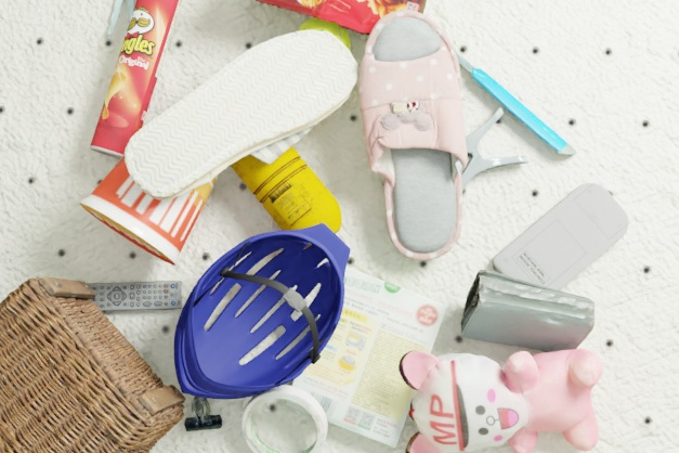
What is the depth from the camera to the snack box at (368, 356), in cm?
110.9
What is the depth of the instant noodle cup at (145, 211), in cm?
109.9
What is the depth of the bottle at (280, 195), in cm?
111.1
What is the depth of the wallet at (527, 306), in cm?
107.1
